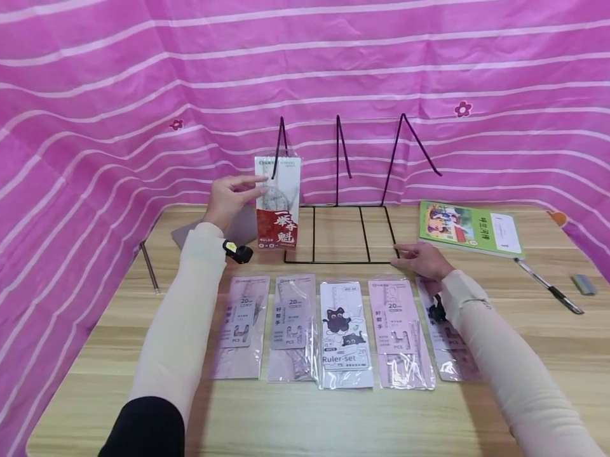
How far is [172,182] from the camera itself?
28.55 inches

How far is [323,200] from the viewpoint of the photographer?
2.568 feet

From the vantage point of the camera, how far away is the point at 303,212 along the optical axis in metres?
0.785

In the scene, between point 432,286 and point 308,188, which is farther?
point 308,188

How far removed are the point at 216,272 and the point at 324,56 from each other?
0.454m

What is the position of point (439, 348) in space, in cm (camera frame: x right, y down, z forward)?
(22.7, 22.5, 50.5)

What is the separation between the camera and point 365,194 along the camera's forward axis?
0.761 metres

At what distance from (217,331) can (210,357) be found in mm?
49

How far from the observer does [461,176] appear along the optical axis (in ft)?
2.382

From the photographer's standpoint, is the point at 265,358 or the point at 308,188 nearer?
the point at 265,358

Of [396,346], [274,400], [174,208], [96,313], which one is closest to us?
[274,400]

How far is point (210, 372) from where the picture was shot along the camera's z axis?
48.9 cm

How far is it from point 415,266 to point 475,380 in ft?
0.718

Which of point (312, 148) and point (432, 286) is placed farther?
point (312, 148)

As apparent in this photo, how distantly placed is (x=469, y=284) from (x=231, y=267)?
18.04 inches

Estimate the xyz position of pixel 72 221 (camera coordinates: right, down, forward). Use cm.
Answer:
(-39.9, -1.3, 50.2)

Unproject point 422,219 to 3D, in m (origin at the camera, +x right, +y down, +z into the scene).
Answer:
(0.287, -0.023, 0.725)

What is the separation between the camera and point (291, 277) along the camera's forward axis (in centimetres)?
62.0

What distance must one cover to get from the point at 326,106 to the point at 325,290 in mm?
415

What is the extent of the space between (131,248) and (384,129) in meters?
0.634

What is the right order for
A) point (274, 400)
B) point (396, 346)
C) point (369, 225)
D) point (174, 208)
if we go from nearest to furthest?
point (274, 400) < point (396, 346) < point (369, 225) < point (174, 208)

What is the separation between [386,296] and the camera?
1.914 feet

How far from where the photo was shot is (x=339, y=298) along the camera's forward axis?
1.911 ft
